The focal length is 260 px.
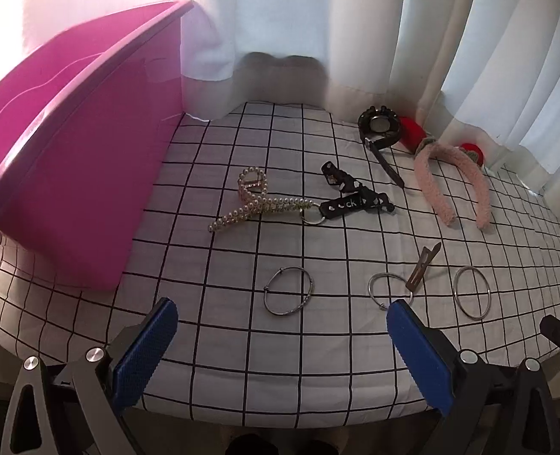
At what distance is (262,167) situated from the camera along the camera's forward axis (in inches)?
12.96

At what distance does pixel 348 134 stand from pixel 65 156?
0.374 meters

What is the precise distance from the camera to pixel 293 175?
0.329 m

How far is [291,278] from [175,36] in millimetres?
325

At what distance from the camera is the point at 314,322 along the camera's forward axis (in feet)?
0.778

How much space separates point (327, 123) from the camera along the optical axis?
0.395 m

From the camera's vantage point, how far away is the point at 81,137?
13.1 centimetres

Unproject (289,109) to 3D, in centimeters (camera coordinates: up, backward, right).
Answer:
(19.5, -40.6, 1.5)

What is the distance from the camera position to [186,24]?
0.826 feet

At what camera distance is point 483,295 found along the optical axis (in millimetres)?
264

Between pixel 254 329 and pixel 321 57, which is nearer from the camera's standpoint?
pixel 254 329

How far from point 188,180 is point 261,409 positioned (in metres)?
0.267

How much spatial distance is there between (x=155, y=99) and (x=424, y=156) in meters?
0.373

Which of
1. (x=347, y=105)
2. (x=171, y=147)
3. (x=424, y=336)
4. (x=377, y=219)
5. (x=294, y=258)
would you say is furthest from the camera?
(x=347, y=105)

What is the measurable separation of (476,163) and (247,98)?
1.365ft

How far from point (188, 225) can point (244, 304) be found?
10.8cm

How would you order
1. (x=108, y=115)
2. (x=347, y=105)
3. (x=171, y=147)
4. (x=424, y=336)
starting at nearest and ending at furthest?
1. (x=424, y=336)
2. (x=108, y=115)
3. (x=171, y=147)
4. (x=347, y=105)

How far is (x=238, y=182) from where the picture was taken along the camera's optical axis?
273 mm

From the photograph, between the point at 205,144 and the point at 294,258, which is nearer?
the point at 294,258

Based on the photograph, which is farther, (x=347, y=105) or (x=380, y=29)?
(x=347, y=105)

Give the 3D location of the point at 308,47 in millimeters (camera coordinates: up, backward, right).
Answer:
(275, -331, 43)

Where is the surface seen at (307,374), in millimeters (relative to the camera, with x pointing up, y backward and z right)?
(-133, -210, 25)

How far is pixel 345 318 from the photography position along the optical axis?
0.241 m
